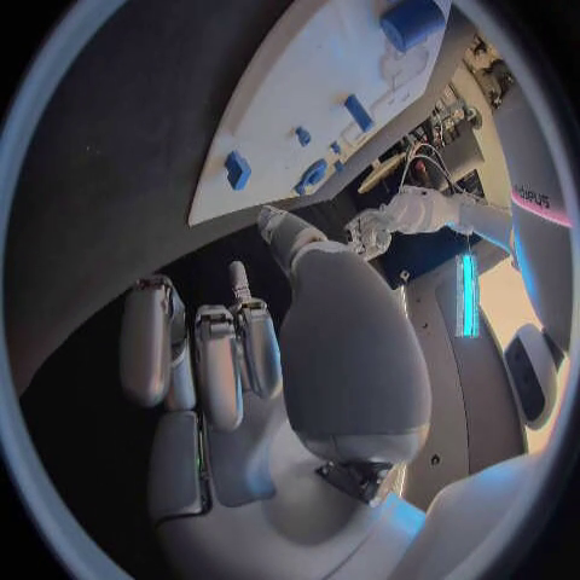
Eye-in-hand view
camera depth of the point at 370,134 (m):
0.3
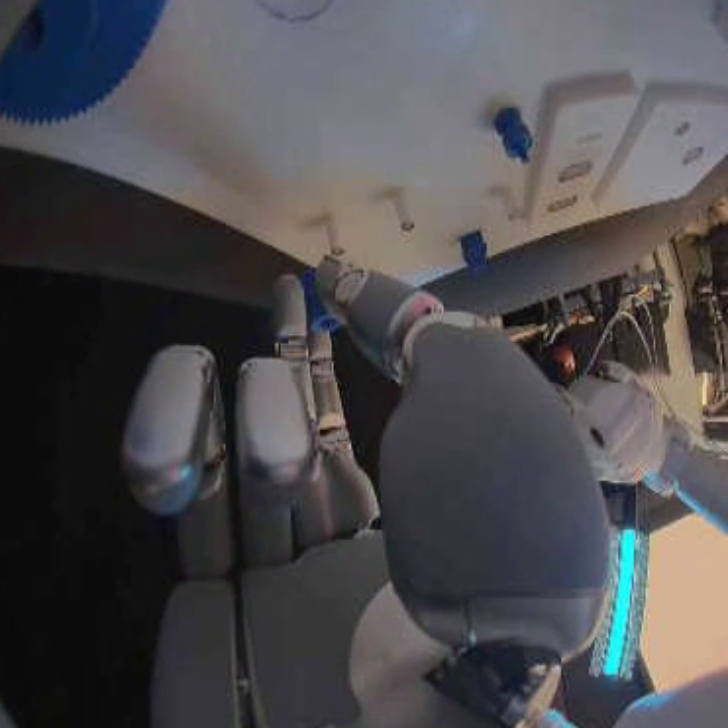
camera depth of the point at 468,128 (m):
0.1
